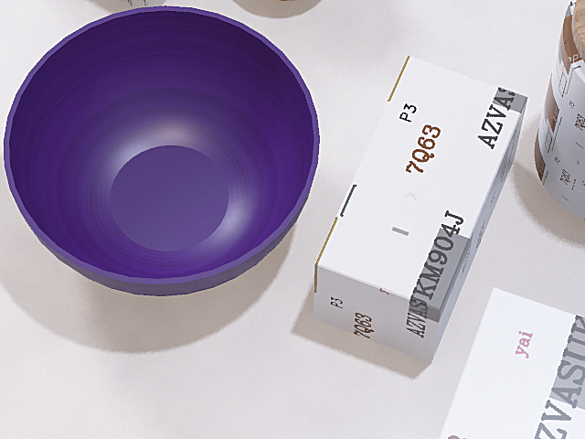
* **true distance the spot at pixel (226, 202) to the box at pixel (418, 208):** 0.12 meters
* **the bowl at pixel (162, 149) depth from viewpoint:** 1.05 meters
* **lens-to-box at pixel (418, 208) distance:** 0.96 meters
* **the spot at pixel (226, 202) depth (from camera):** 1.03 meters
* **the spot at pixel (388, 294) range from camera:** 0.94 meters
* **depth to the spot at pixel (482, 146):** 0.97 meters
